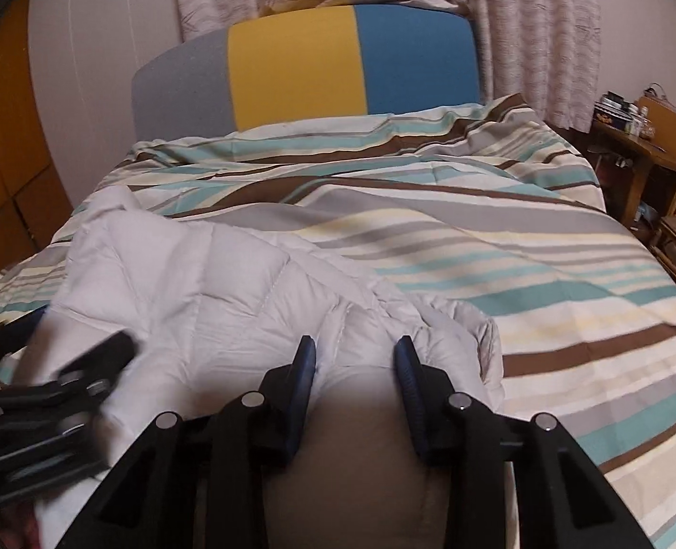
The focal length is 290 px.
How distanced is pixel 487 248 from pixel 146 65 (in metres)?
1.096

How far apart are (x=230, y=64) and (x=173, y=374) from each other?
0.885 meters

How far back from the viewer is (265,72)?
66.7cm

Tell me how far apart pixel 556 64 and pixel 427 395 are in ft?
4.171

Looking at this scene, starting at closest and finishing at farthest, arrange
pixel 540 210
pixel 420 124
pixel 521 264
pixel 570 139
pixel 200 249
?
pixel 200 249 < pixel 521 264 < pixel 540 210 < pixel 420 124 < pixel 570 139

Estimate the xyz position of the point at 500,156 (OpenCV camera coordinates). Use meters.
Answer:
(0.374, -0.277, 0.566)

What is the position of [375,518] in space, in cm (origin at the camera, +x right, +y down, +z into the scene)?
(1.0, 7.4, 6.5)

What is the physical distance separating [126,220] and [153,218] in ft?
0.069

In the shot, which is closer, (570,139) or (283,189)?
(283,189)

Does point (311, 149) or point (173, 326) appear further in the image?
point (311, 149)

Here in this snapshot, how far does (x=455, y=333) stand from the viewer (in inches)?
5.20

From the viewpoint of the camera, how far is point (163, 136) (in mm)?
733

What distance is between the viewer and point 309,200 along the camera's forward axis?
0.294m

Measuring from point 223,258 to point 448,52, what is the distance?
933 mm

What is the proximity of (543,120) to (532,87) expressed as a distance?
154mm

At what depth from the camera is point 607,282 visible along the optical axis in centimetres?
18.4

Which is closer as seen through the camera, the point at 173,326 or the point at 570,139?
the point at 173,326

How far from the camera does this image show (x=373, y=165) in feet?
1.651

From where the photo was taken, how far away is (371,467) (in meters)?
0.080

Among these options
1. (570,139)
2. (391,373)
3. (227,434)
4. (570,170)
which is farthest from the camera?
(570,139)

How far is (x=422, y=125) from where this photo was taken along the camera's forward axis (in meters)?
0.697

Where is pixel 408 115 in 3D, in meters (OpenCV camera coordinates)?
(0.193, -0.445, 0.717)

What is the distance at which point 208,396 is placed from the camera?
97mm
